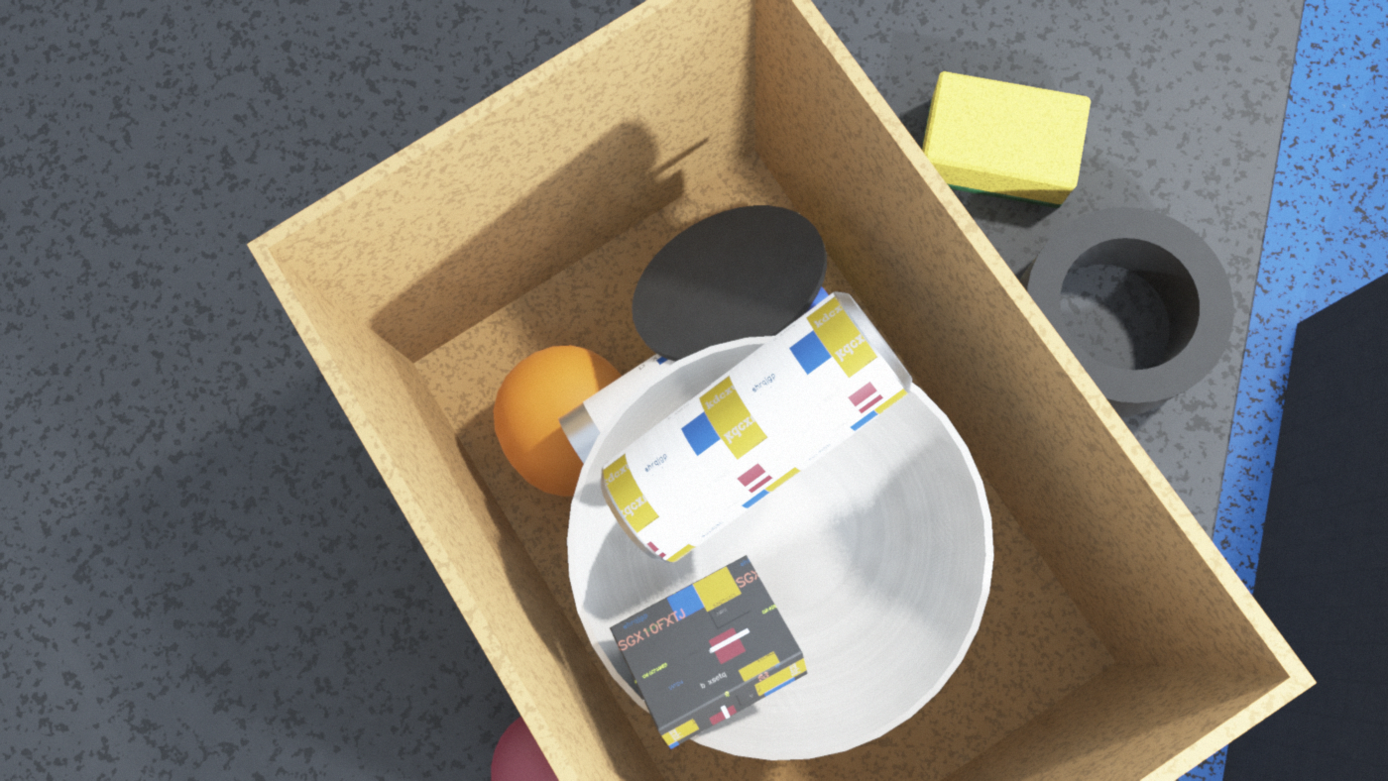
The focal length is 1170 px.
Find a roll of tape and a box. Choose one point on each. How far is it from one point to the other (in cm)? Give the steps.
Roll of tape: pixel (1172, 278), depth ~ 66.8 cm
Box: pixel (709, 651), depth ~ 50.1 cm
Offset in the image plane ~ 32.1 cm
Depth offset = 66.8 - 50.1 = 16.7 cm
Distance = sqrt(offset in the image plane**2 + depth offset**2) = sqrt(32.1**2 + 16.7**2) = 36.2 cm
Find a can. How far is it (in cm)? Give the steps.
Position in the image: (753, 429)
Edge pixels: (622, 529), (881, 335)
Size in the image = sqrt((881 - 622)**2 + (529 - 335)**2) = 324 px
Real size ~ 13.4 cm
Depth = focal length * real size / size in the image = 1170 * 13.4 / 324 = 48.4 cm
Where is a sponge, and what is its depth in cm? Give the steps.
Position in the image: (1005, 139)
Edge pixels: (926, 127), (1080, 154)
Size in the image = sqrt((1080 - 926)**2 + (154 - 127)**2) = 156 px
Real size ~ 9.0 cm
Depth = focal length * real size / size in the image = 1170 * 9.0 / 156 = 67.5 cm
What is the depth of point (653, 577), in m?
0.57
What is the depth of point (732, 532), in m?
0.58
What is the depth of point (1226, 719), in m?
0.44
